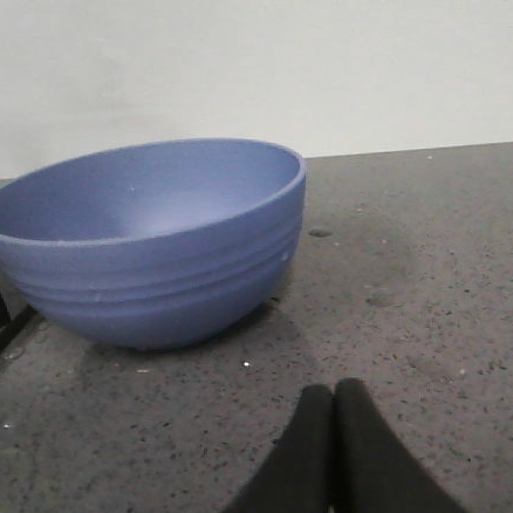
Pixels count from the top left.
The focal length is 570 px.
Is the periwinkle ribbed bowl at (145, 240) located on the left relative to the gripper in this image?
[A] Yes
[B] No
[A] Yes
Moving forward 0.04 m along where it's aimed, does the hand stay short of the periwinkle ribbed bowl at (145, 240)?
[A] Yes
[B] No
[A] Yes
